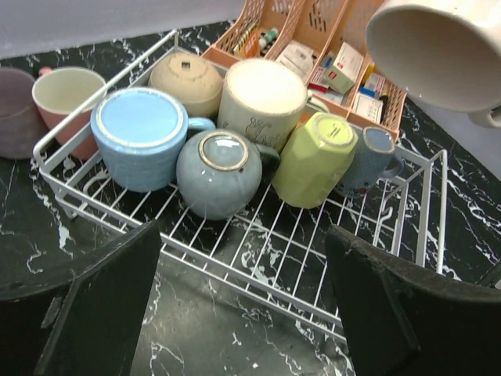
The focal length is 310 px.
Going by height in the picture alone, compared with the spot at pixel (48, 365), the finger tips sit higher.
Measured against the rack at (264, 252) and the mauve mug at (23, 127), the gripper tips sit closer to the rack.
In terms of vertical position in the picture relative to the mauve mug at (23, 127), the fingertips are further down.
